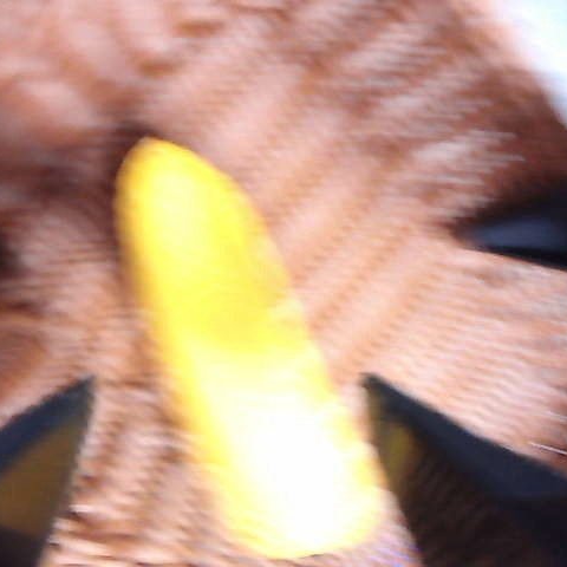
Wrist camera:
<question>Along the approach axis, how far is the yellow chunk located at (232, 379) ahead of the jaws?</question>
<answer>Roughly 3.8 centimeters ahead of the tips.</answer>
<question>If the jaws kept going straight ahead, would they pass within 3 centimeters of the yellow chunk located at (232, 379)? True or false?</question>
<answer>True</answer>
